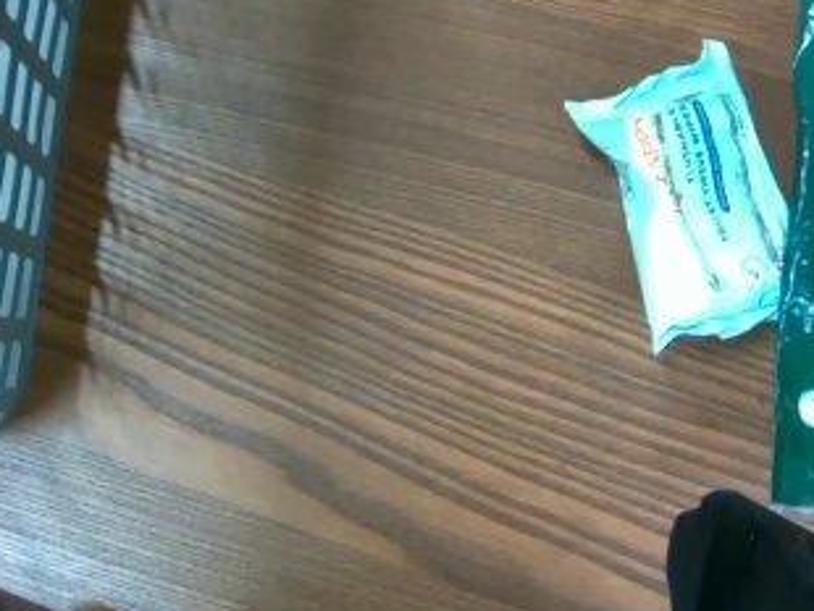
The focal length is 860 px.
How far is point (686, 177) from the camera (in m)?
0.360
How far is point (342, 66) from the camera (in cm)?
42.3
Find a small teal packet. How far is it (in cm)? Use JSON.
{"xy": [676, 135], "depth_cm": 36.2}
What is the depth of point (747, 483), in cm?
37.3
